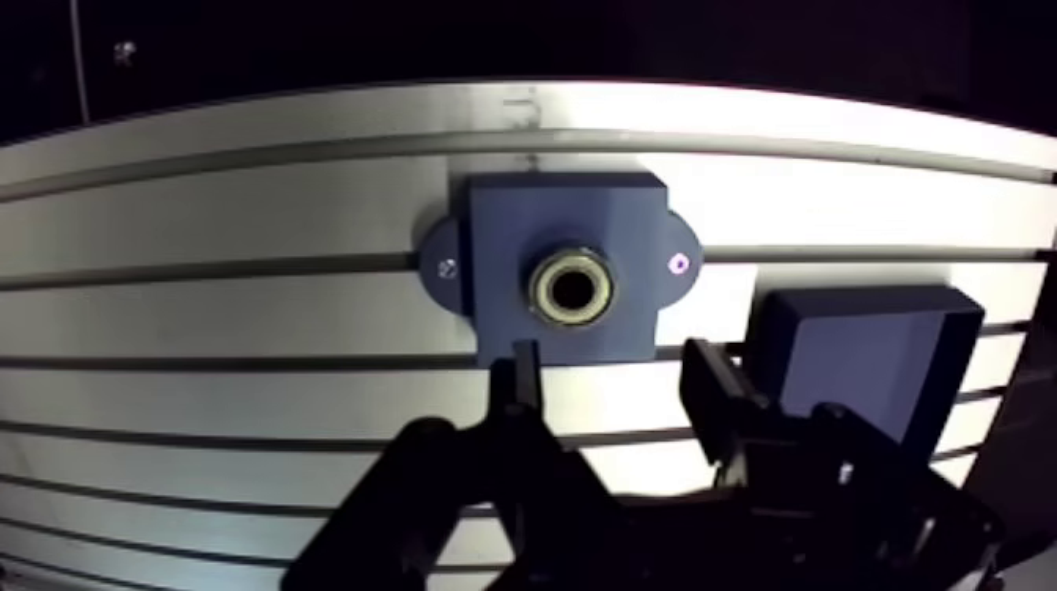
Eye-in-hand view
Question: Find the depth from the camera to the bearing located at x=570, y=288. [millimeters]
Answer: 232

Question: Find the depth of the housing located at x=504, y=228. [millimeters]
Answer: 224

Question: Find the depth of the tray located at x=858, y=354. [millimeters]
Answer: 277

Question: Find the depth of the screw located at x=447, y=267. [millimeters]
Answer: 245

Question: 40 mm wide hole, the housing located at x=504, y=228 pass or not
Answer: no

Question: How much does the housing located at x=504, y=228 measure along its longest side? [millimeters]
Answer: 119

